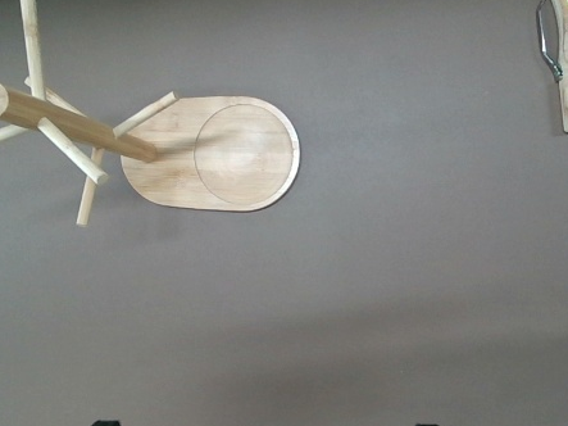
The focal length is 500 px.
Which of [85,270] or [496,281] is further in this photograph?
[85,270]

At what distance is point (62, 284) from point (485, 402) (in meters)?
0.549

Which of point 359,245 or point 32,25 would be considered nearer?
point 32,25

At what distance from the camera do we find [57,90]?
63.5cm

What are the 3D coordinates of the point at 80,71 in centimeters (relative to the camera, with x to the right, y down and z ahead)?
(-25.1, -17.4, 63.2)

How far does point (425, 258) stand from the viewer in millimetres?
593

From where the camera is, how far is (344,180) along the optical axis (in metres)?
0.602

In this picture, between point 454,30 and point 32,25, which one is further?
point 454,30

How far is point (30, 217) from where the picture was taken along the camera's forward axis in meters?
0.637

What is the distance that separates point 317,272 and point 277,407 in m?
0.177

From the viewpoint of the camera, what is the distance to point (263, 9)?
612mm

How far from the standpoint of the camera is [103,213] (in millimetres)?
629

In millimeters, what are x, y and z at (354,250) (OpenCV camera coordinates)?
(86, 46, 601)

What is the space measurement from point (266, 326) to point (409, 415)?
20.9cm

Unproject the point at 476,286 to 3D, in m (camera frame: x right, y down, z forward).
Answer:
(0.232, 0.089, 0.587)

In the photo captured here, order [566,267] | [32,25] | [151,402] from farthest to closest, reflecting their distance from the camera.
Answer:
[151,402] > [566,267] > [32,25]

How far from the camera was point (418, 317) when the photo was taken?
0.593 m

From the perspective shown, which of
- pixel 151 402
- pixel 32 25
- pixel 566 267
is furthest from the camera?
pixel 151 402

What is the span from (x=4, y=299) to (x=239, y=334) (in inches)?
12.05

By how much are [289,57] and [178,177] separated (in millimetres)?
197

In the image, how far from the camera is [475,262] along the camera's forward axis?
23.13 inches

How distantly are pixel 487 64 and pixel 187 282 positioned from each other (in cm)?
44.6

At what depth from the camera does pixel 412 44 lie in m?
0.596
